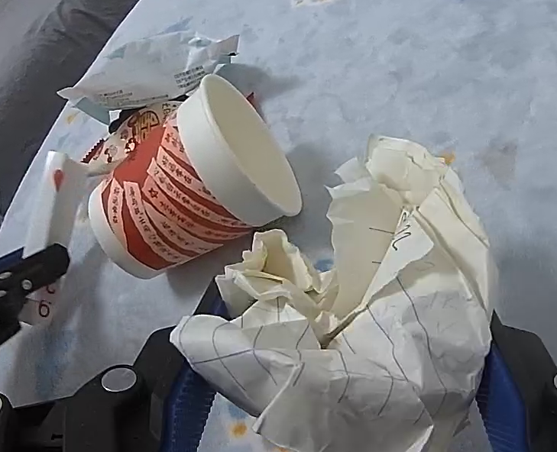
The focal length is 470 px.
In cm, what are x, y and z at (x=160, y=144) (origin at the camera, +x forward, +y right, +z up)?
(18.6, -4.8, 3.2)

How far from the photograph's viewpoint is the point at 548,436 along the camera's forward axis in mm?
63

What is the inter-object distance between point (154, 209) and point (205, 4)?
1.010 feet

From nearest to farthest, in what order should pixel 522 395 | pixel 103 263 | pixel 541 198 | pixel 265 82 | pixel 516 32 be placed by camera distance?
1. pixel 522 395
2. pixel 541 198
3. pixel 516 32
4. pixel 103 263
5. pixel 265 82

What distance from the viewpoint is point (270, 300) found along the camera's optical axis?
10.0cm

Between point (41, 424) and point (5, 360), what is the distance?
23.5 cm

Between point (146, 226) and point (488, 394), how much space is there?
0.148 meters

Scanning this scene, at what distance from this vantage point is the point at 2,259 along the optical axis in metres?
0.240

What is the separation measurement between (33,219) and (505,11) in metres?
0.305

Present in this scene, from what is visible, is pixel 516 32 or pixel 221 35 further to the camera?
pixel 221 35

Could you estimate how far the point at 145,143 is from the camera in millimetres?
195

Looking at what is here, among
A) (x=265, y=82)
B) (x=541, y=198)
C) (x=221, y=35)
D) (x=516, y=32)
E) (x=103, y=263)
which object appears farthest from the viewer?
(x=221, y=35)

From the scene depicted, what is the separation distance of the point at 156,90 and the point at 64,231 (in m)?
0.101

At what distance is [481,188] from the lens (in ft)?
0.590

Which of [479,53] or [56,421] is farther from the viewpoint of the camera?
[479,53]

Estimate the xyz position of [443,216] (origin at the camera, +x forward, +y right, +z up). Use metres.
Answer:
(0.104, 0.038, 0.002)

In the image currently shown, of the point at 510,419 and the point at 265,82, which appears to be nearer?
the point at 510,419

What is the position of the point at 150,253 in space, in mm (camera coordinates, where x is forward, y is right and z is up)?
(200, -56, -13)

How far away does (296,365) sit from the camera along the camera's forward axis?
7.9cm

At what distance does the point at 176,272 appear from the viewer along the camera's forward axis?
23.2 cm

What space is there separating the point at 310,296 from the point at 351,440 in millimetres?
35

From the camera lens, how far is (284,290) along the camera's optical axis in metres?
0.104

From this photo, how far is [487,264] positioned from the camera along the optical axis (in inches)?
3.72
